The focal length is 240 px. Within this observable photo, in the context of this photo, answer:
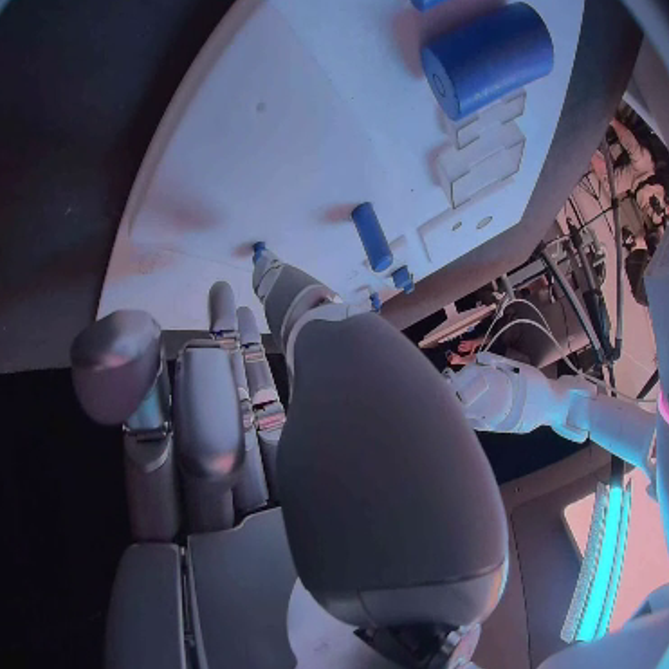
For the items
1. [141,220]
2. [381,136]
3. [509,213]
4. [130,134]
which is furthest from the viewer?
[509,213]

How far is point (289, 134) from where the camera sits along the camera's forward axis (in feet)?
0.35

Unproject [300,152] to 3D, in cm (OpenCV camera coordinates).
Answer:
(-1.7, -8.1, 12.0)

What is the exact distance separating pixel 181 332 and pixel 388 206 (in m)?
0.25

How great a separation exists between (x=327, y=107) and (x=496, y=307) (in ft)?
5.54

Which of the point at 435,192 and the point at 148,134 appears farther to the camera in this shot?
the point at 435,192

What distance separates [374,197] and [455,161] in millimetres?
64

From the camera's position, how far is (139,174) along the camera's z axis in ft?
0.28

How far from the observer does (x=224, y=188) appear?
0.11 metres

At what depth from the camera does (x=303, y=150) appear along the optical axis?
0.12m

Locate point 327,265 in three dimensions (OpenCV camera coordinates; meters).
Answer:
(-0.007, -0.055, 0.241)

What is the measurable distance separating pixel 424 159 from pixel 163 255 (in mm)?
189

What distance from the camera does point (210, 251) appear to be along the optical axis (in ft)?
0.50

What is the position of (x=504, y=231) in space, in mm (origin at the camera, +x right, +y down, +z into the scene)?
(284, -141, 342)

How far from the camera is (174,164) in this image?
0.281 ft

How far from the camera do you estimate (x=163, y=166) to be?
83 mm

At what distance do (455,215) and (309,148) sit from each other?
0.573ft

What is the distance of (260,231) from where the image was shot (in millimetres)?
161

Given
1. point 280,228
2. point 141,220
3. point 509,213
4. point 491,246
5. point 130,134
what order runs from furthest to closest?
point 491,246 → point 509,213 → point 280,228 → point 141,220 → point 130,134

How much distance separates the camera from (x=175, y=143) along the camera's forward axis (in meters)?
0.08

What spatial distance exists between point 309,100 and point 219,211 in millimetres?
71

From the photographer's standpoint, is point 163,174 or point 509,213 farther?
point 509,213

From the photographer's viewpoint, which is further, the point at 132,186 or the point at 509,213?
the point at 509,213
